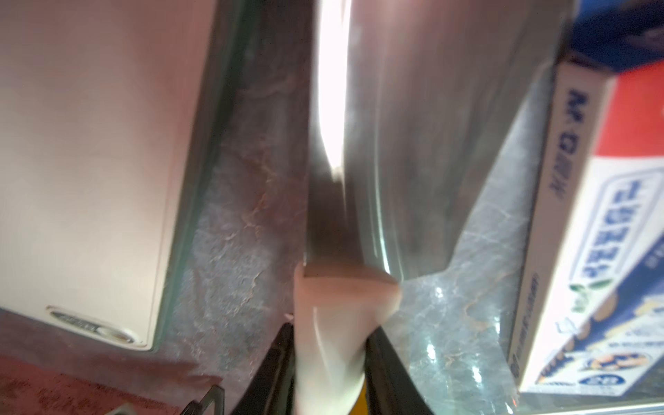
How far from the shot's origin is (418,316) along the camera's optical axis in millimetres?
137

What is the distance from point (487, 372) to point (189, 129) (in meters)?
0.235

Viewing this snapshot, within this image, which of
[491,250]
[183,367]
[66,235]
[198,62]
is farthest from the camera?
[183,367]

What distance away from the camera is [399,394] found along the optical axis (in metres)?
0.062

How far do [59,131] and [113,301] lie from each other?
134 millimetres

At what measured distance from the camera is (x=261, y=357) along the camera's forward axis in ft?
0.735

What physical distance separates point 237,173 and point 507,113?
90 mm

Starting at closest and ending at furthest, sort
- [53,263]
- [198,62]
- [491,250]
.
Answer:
[198,62] < [491,250] < [53,263]

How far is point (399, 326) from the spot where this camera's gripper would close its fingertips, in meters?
0.073

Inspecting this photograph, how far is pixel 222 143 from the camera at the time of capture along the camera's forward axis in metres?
0.083

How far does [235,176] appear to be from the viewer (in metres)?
0.092

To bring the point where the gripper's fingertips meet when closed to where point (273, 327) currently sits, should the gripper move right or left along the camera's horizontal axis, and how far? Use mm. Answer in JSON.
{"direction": "left", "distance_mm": 42}

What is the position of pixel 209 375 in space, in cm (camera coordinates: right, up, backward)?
(-14.8, -19.9, -29.1)

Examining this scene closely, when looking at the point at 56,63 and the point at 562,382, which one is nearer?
the point at 56,63

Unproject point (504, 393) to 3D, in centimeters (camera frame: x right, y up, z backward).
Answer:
(14.7, -14.7, -19.4)

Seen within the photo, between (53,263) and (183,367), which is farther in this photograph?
(183,367)

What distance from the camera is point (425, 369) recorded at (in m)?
0.185

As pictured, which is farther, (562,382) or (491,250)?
(562,382)

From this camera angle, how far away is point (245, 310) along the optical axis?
0.164m

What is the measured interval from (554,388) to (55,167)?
0.268 meters

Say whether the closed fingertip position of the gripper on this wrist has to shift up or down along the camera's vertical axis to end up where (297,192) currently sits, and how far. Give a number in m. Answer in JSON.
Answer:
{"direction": "up", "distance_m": 0.055}

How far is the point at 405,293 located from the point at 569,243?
2.81 inches

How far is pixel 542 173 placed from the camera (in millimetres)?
74

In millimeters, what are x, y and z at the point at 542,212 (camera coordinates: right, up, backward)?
(72, -3, -78)

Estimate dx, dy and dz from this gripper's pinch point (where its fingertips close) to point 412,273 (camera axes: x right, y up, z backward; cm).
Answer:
(4.0, 2.0, -1.8)

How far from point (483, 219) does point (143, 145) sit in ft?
0.411

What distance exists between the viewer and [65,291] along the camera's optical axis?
16.3 centimetres
